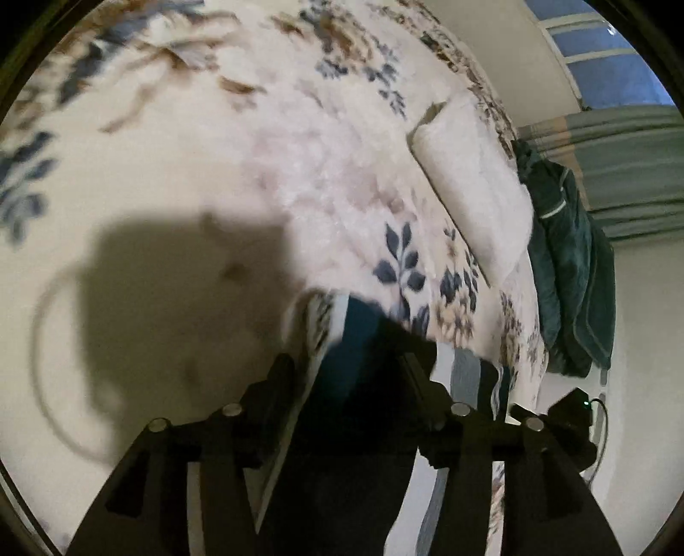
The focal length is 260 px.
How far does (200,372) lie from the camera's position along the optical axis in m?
0.102

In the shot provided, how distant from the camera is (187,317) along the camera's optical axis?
0.100m

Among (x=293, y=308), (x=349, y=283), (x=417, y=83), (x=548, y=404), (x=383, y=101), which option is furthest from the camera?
(x=548, y=404)

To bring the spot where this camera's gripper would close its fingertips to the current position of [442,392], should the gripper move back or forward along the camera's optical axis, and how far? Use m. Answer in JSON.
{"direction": "back", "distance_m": 0.043}

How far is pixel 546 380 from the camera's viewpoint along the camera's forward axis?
83.4 cm

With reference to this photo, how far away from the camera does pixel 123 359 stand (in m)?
0.078

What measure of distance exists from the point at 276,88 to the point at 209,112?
0.055 metres

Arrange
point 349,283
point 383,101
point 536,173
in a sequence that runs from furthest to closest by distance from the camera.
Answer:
point 536,173
point 383,101
point 349,283

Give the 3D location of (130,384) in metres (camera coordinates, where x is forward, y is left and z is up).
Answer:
(0.078, 0.090, -0.039)

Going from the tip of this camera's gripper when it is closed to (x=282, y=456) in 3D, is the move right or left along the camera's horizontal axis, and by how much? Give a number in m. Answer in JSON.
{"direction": "left", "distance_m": 0.026}

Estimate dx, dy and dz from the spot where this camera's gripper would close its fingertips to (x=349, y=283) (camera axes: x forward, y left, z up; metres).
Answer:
(0.035, -0.004, 0.041)

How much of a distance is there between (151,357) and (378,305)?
14.3cm

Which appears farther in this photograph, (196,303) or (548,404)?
(548,404)

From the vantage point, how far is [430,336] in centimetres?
22.7

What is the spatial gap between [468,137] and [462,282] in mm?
180

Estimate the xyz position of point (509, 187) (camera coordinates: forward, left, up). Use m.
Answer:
(0.306, -0.246, 0.156)

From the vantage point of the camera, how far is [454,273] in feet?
0.877

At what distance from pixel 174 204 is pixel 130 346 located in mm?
65

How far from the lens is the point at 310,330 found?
0.426 ft

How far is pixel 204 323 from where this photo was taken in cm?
10.5

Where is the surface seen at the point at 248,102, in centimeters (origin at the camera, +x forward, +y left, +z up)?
(11.7, 5.6, 11.3)

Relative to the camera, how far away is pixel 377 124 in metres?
0.201

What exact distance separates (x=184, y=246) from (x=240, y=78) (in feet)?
0.370

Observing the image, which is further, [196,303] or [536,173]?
[536,173]

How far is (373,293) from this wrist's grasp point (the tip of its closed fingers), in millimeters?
64

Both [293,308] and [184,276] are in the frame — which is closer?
[184,276]
